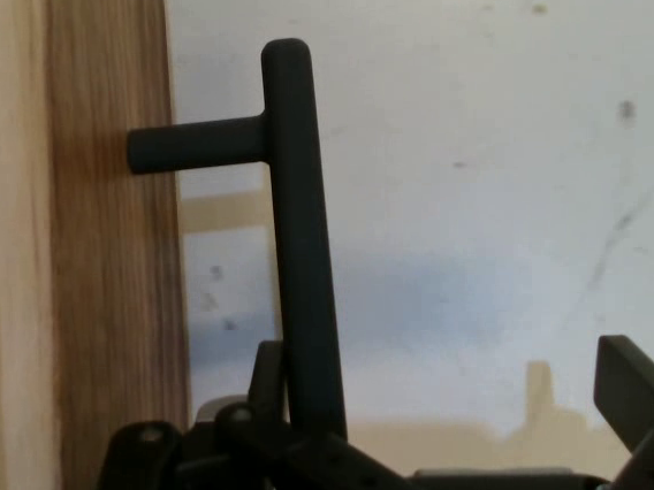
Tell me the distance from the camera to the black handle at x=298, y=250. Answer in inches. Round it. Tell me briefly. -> 6 inches from the camera.
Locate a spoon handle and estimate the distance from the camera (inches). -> I can't see the spoon handle here.
